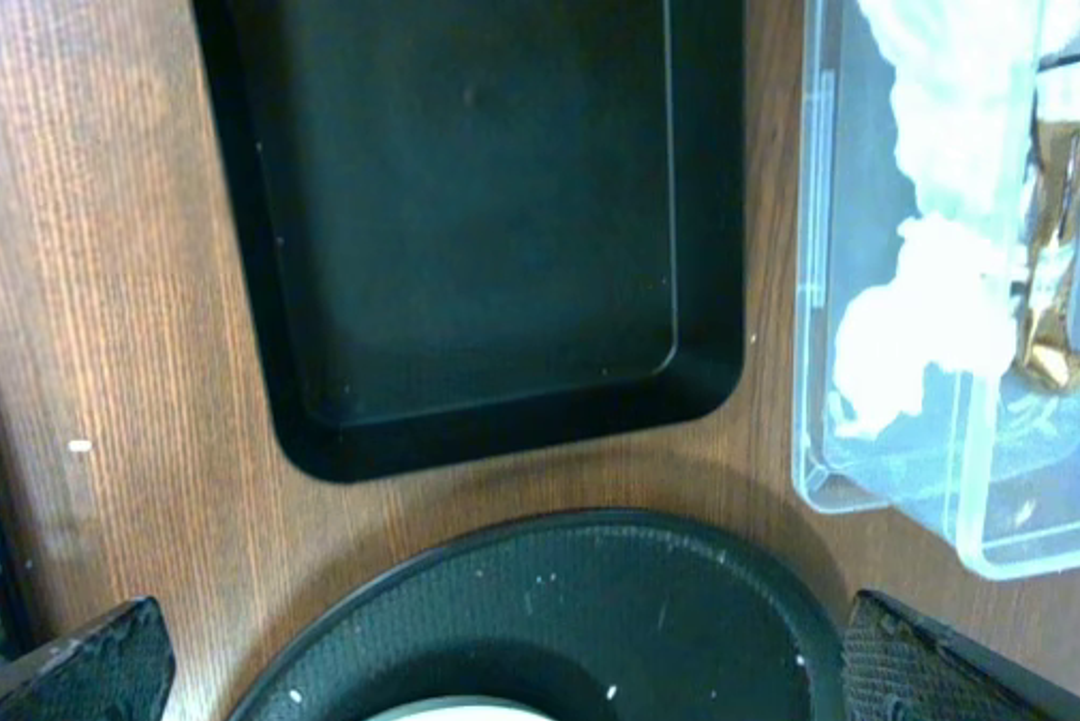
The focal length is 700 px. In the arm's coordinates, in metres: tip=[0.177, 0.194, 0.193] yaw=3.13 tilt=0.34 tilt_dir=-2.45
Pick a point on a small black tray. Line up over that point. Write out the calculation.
Small black tray: at (484, 148)
Where the gripper would land: (381, 355)
Error right in the image ≈ 0.043 m
Error up in the image ≈ 0.084 m
Image right, in the arm's axes = (cos(yaw), sin(yaw)) = (cos(3.13), sin(3.13)) = (-1.000, 0.012)
Image up, in the arm's axes = (-sin(yaw), cos(yaw)) = (-0.012, -1.000)
Move = error right × image right + error up × image up = 0.043 × (-1.000, 0.012) + 0.084 × (-0.012, -1.000) = (-0.044, -0.083) m
Target = tip + move = (0.177, 0.194) + (-0.044, -0.083) = (0.133, 0.111) m
Length of the move = √((-0.044)² + (-0.083)²) = 0.094 m
Lined up before moving (within 0.02 m)? 0.094 ≥ 0.02, so no
